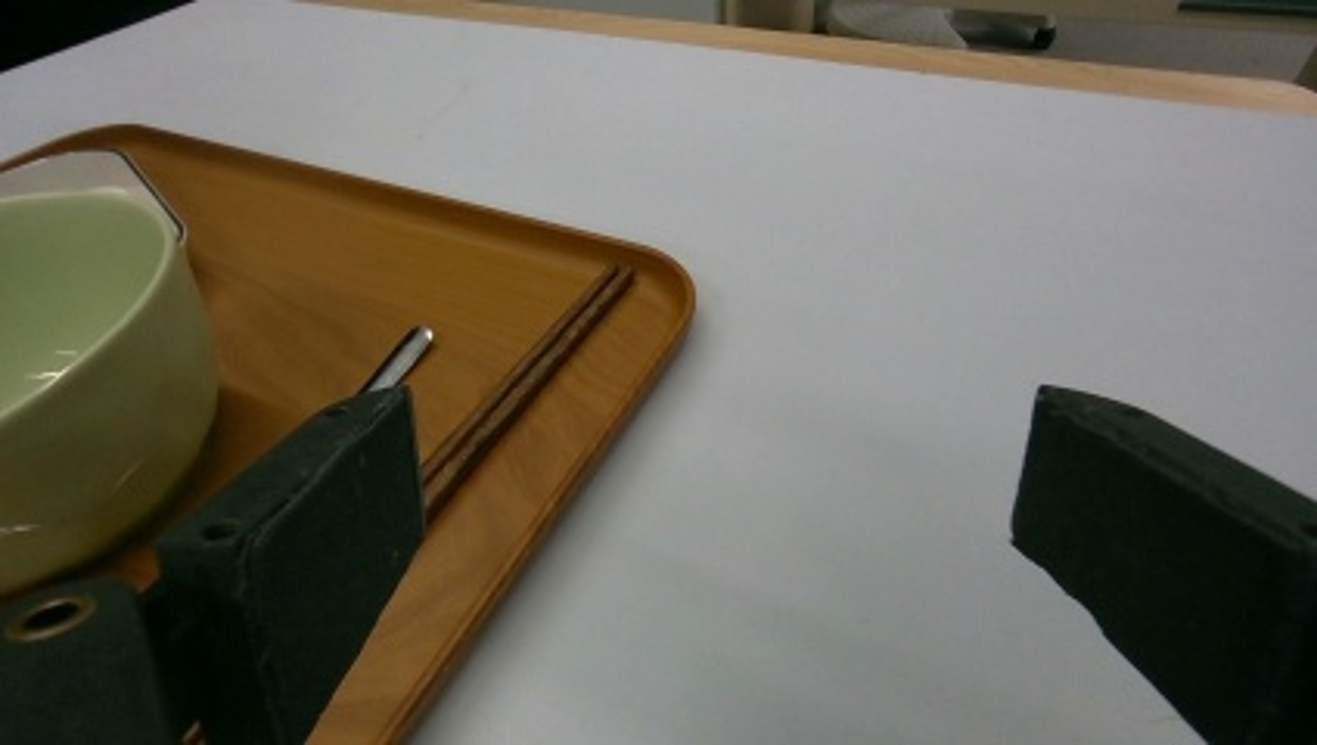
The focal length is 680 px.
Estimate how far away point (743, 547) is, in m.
0.174
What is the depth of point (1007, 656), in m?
0.151
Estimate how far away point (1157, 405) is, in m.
0.196
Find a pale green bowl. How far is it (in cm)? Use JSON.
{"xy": [107, 346], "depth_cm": 14.8}
